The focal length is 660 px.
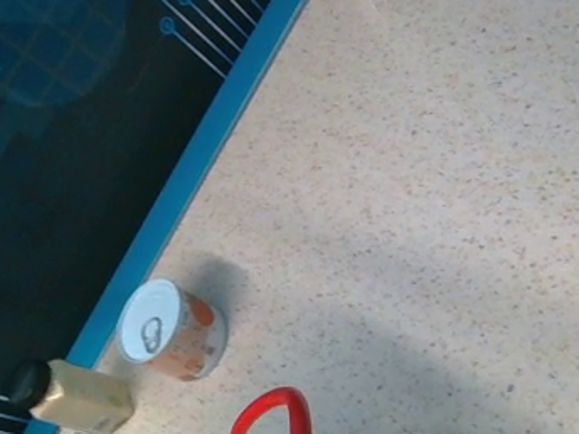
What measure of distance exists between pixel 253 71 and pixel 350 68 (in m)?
0.148

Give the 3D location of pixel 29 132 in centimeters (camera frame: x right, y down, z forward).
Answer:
(-25.0, -8.1, 63.9)

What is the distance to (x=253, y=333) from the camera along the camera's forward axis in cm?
56.3

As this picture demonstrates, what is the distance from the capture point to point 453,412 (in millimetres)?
427

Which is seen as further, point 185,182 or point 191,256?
point 185,182

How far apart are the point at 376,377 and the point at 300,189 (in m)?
0.203

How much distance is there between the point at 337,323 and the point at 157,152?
12.98 inches

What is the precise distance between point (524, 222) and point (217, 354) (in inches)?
10.91

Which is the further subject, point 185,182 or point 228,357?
point 185,182

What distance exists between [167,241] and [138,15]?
0.767 ft

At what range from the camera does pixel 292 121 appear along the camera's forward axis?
2.154ft

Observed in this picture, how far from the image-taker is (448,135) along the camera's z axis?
1.750 feet

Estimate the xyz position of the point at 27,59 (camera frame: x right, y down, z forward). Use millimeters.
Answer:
(-244, -146, 622)

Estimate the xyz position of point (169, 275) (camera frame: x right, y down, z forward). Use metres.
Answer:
(-0.121, 0.059, 0.665)

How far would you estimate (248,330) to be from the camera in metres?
0.568

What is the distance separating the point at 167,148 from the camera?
0.747 meters

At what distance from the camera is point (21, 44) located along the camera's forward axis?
61.4 centimetres

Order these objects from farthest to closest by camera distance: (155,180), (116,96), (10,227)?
(155,180), (116,96), (10,227)

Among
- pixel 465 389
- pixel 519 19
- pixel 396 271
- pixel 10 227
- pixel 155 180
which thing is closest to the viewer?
pixel 465 389

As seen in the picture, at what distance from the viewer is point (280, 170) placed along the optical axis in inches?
24.99

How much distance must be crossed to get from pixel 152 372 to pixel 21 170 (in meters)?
0.233

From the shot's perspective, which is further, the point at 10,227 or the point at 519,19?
the point at 10,227

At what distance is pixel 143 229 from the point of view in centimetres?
74.1
